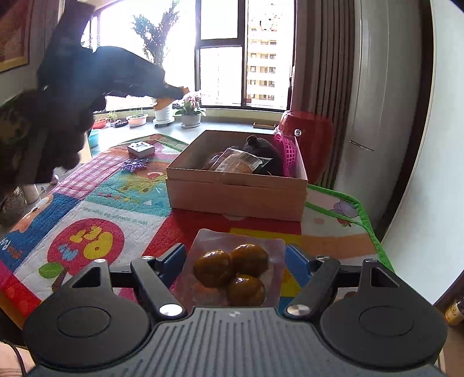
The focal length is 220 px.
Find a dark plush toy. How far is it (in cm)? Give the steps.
Position in the image: (258, 147)
Edge pixels: (247, 137), (282, 172)
Apparent size = √((282 - 247)² + (172 - 137)²) = 49 px
Actual size ≈ 8.9 cm
Distance from the camera = focal length · actual size / apparent size = 220 · 8.9 / 49 = 40.0 cm
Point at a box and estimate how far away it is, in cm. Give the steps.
Position in the image: (194, 189)
Edge pixels: (167, 167), (307, 180)
Apparent size = √((307 - 167)² + (180 - 167)²) = 141 px
Actual size ≈ 19.3 cm
Distance from the camera = focal length · actual size / apparent size = 220 · 19.3 / 141 = 30.1 cm
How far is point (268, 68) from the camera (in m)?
2.60
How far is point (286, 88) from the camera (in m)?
2.70
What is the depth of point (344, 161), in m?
1.02
